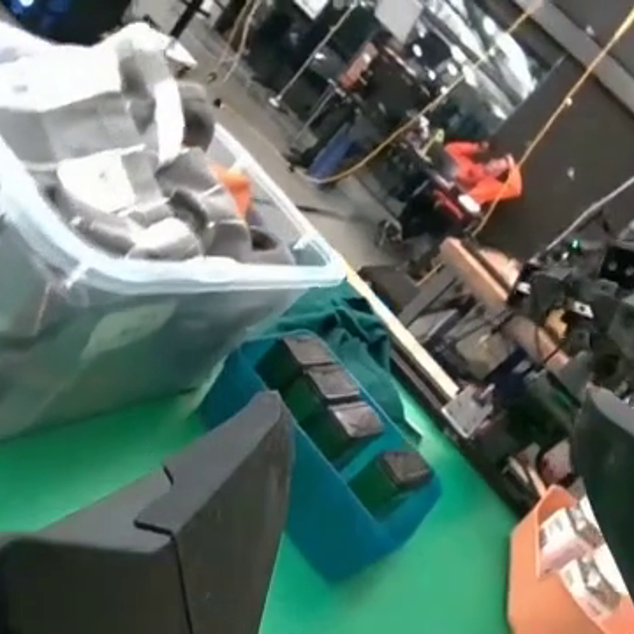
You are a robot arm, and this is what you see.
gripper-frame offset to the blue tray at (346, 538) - left by 1.4 inches, down by 8.7 inches, forward by 8.8 inches
